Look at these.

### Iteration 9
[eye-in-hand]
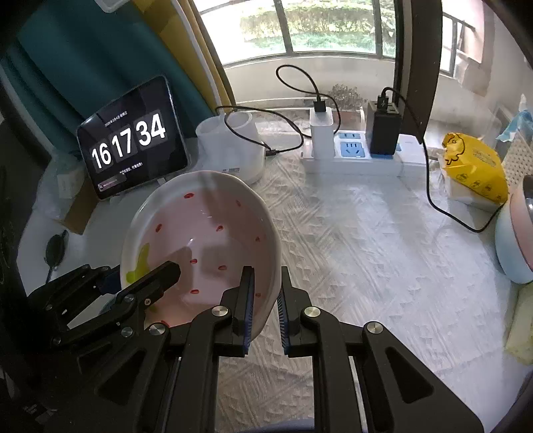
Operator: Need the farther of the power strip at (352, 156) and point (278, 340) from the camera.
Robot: The power strip at (352, 156).
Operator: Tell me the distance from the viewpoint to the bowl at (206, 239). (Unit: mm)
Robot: Approximately 163 mm.
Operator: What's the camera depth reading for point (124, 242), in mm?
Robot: Approximately 128 mm.

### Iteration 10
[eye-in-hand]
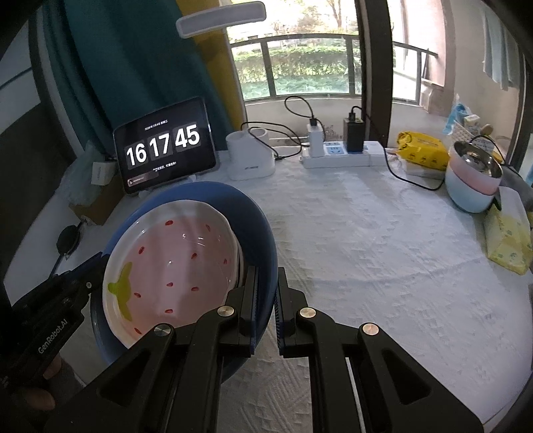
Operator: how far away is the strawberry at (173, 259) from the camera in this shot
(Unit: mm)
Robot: Approximately 169 mm.
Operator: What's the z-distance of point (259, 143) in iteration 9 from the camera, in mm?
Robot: Approximately 282 mm.
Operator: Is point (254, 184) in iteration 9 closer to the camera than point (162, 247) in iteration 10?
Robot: No.

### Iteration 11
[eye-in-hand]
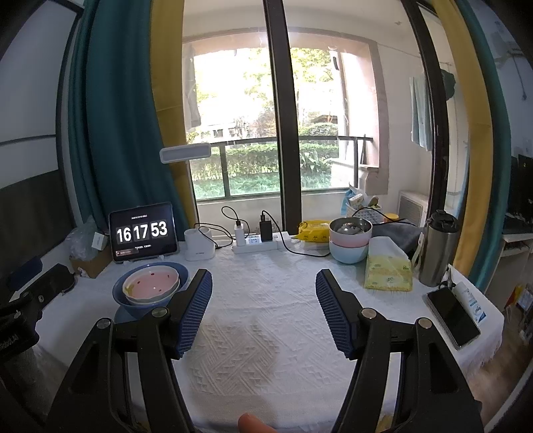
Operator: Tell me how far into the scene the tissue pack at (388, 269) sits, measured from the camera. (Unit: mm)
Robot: Approximately 389 mm.
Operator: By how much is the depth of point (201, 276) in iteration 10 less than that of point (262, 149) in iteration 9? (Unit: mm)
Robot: 141 mm.
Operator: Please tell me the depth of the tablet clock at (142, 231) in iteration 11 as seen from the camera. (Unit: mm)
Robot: Approximately 605 mm.
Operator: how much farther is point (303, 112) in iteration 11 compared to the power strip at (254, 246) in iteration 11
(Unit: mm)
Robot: Approximately 1417 mm.
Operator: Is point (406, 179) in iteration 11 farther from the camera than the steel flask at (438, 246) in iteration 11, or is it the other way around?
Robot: Point (406, 179) in iteration 11.
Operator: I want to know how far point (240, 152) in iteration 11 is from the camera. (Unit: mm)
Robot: Approximately 2086 mm.
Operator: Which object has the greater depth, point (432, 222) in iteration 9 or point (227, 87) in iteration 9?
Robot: Point (227, 87) in iteration 9.
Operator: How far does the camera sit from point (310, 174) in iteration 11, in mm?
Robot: Approximately 2268 mm.
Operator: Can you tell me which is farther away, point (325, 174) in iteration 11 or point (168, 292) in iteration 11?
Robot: Point (325, 174) in iteration 11.
